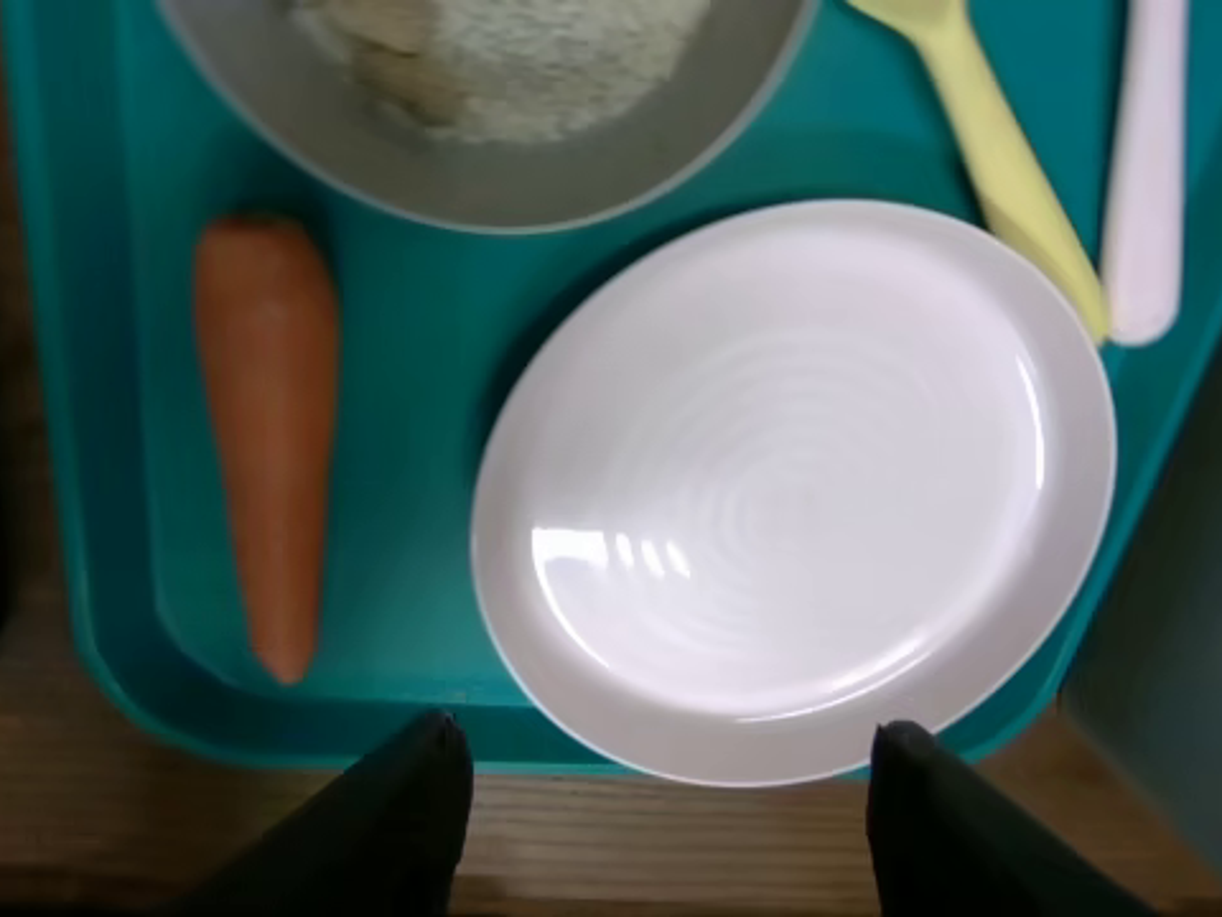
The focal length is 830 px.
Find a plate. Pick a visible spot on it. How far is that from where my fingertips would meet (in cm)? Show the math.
Where the fingertips would meet: pixel (663, 754), depth: about 9.5 cm
Plate: pixel (798, 485), depth: about 24.6 cm
Ahead = object depth - fingertip depth = 24.6 - 9.5 = 15.1 cm
Right of the fingertips: about 3.8 cm
Down from the fingertips: about -2.7 cm
Straight-line distance = sqrt(ahead^2 + right^2 + down^2) = sqrt(15.1^2 + 3.8^2 + (-2.7)^2) = 15.8 cm
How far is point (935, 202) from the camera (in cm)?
21.7
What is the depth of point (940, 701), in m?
0.273
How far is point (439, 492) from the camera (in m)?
0.232
